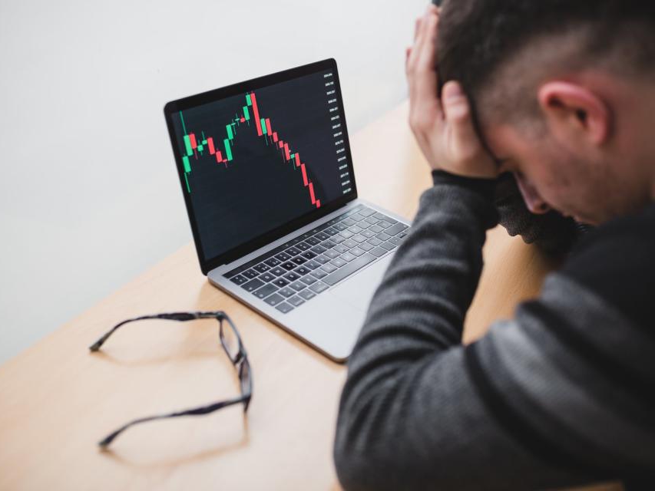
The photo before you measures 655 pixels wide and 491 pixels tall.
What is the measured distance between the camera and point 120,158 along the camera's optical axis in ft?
3.38

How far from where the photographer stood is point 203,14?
108cm

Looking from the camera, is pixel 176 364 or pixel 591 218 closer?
pixel 591 218

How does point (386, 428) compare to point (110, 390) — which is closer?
point (386, 428)

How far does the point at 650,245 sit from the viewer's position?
0.40 meters

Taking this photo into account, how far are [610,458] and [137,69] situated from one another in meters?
0.94

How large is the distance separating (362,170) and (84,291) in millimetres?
608

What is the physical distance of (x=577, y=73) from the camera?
0.48 m

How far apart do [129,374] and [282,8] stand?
92 cm

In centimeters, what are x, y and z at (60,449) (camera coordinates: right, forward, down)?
(-29, 59, 22)

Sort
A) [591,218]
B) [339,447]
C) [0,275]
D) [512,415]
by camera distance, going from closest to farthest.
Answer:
[512,415] < [339,447] < [591,218] < [0,275]

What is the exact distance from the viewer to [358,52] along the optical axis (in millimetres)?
1561

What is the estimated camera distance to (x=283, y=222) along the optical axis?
90 cm

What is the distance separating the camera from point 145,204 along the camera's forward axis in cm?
112

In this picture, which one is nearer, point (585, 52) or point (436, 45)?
point (585, 52)

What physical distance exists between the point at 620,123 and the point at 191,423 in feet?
1.72

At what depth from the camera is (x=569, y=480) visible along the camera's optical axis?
1.41 feet

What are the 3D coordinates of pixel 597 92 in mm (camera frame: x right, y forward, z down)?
(233, 480, -132)

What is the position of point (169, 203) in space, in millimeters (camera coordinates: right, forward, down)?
(-341, 1170, -90)

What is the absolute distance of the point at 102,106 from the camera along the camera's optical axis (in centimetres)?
96

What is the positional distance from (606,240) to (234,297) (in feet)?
1.72

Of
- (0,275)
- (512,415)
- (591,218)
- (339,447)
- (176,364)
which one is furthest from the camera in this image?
(0,275)

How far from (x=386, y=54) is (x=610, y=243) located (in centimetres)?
143
